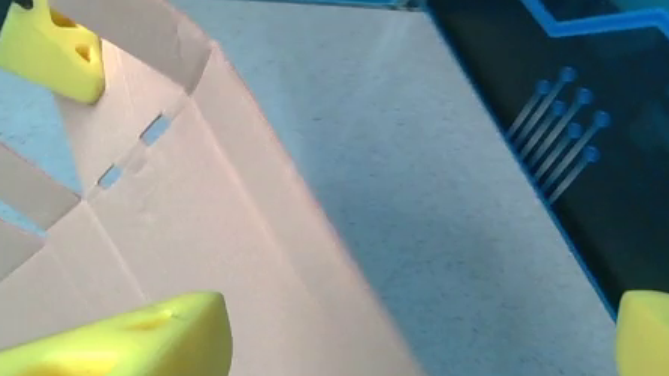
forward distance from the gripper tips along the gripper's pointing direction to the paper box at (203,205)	7.6 centimetres
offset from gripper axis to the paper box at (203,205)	left by 6.5 centimetres, down by 3.3 centimetres
